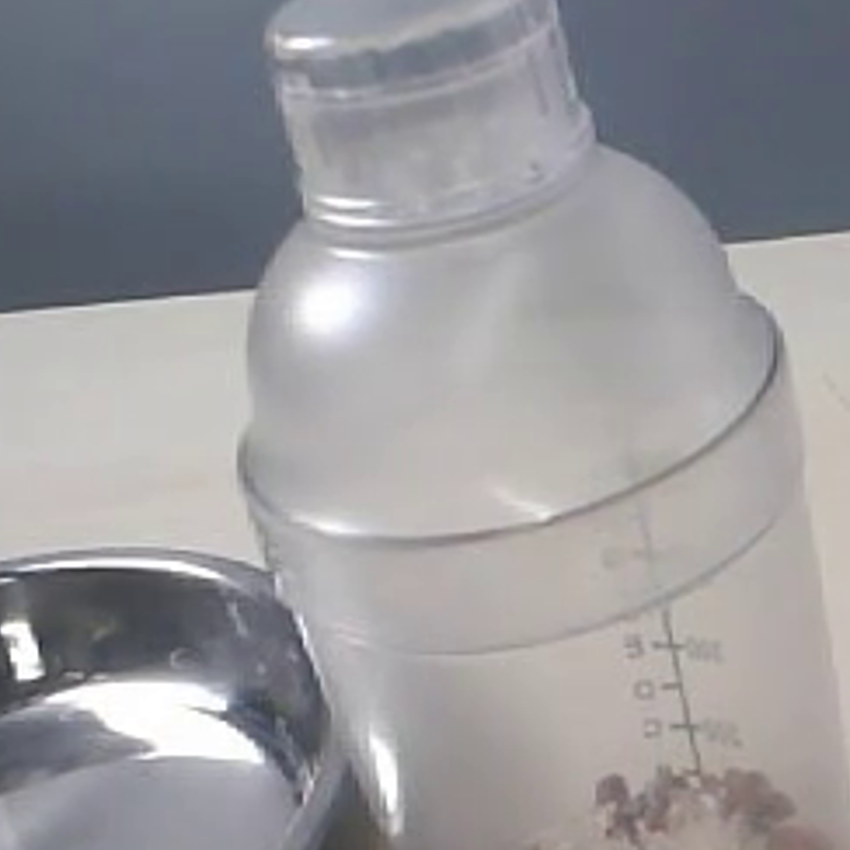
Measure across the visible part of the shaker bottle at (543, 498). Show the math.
Real size ≈ 7.7 cm
Edges: (259, 540), (803, 460)
Size in the image = √((803 - 259)² + (540 - 460)²) = 550 px
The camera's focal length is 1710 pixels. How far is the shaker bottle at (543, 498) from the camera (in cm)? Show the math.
Distance from the camera = focal length · real size / size in the image = 1710 · 7.7 / 550 = 23.9 cm
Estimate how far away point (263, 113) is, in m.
1.00
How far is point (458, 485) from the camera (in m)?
0.22
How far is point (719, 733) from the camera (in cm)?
25.4
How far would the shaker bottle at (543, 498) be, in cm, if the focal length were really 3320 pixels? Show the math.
Distance from the camera = focal length · real size / size in the image = 3320 · 7.7 / 550 = 46.5 cm
